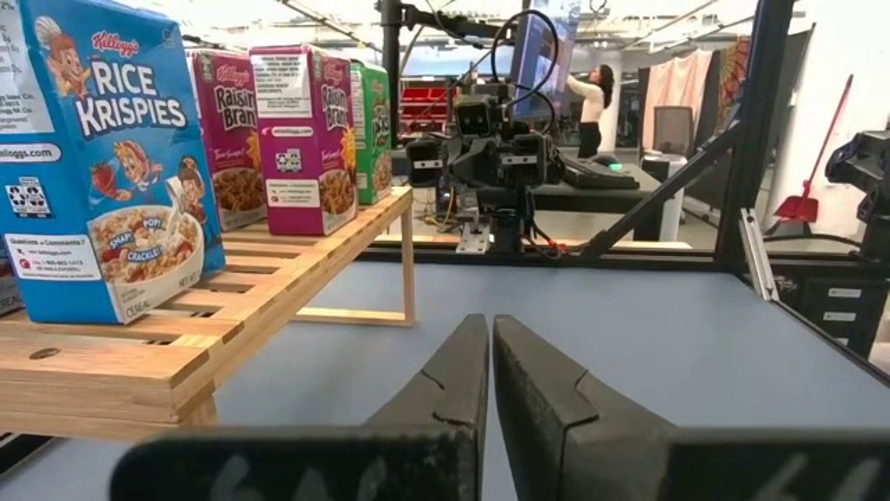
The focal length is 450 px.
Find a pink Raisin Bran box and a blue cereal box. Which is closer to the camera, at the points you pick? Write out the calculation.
Pink Raisin Bran box: pixel (301, 77), depth ≈ 27.5 cm
Blue cereal box: pixel (109, 224), depth ≈ 16.9 cm
Comparison: 16.9 < 27.5
Closer: blue cereal box
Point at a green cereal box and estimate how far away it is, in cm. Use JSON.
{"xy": [369, 75], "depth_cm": 38.6}
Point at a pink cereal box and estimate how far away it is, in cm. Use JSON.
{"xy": [220, 71], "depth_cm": 30.4}
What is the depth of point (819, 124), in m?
3.788
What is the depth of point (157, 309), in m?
0.194
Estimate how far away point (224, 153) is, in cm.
31.2
